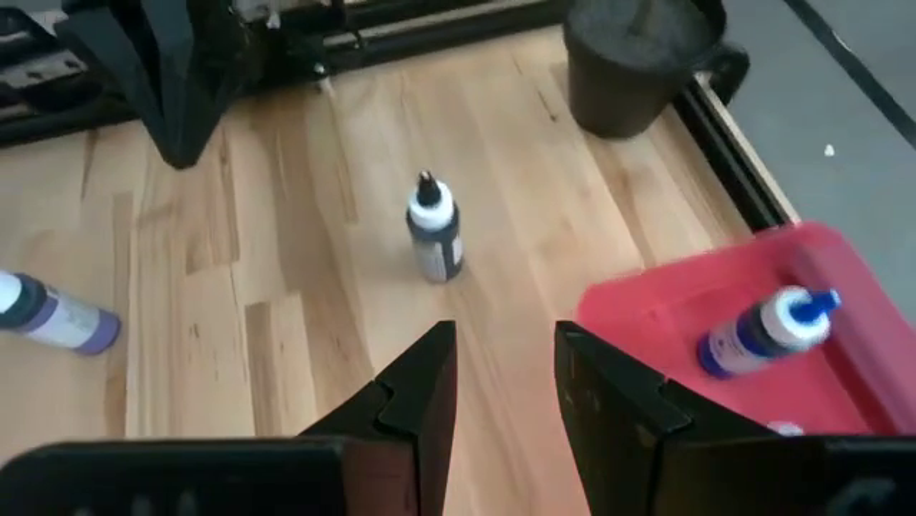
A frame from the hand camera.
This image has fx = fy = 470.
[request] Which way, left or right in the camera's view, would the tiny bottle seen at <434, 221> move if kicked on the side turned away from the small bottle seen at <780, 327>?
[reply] right
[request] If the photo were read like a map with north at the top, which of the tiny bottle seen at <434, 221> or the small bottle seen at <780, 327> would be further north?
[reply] the tiny bottle
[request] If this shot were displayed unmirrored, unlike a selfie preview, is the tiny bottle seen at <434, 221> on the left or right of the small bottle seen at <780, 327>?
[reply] left
